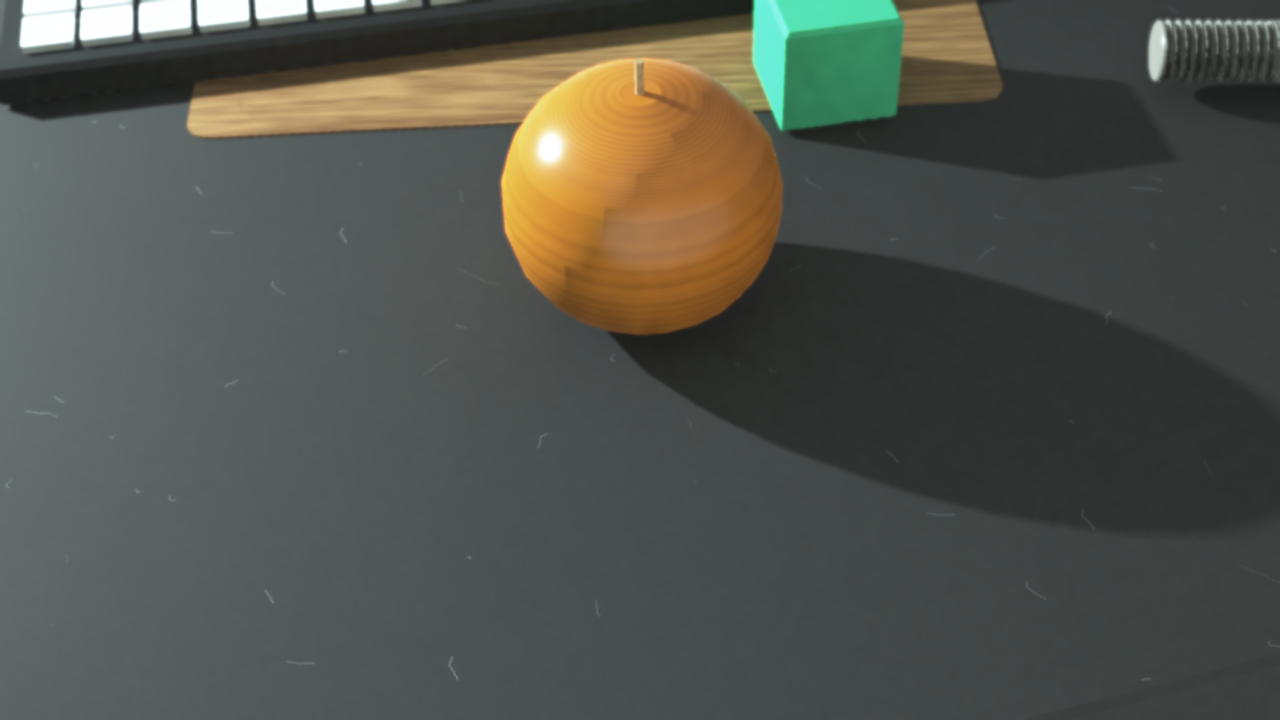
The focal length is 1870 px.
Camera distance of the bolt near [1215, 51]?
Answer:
587 mm
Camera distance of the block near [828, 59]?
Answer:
576 mm
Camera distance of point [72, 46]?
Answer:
611 mm
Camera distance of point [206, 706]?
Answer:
443 mm
